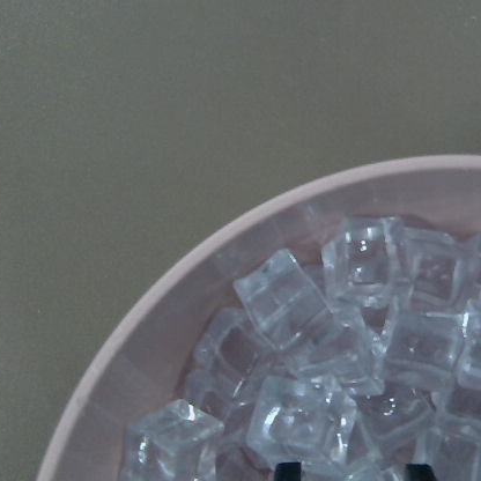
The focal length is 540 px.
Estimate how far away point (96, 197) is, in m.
0.225
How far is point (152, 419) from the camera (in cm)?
15.0
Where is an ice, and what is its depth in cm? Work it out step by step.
Position in the image: (170, 443)
Endpoints: (125, 440), (217, 440)
Size in the image = 217 - 125 = 92 px
Physical size ≈ 2.6 cm
Depth = focal length · physical size / size in the image = 540 · 2.6 / 92 = 15.3 cm
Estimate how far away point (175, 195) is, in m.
0.226
